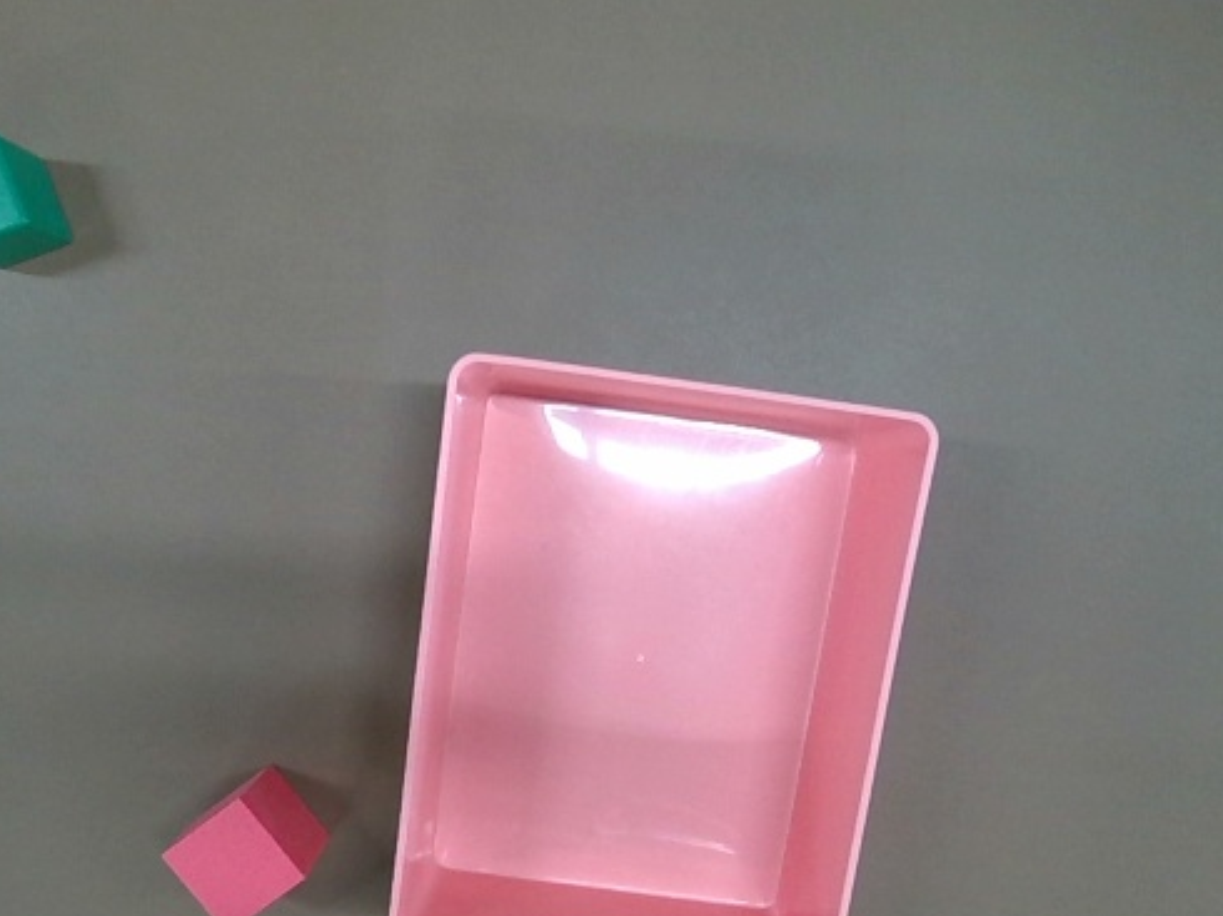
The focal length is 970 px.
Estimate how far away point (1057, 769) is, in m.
0.593
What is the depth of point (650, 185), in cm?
54.5
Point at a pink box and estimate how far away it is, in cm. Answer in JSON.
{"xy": [255, 844], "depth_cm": 54.7}
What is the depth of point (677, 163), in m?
0.543
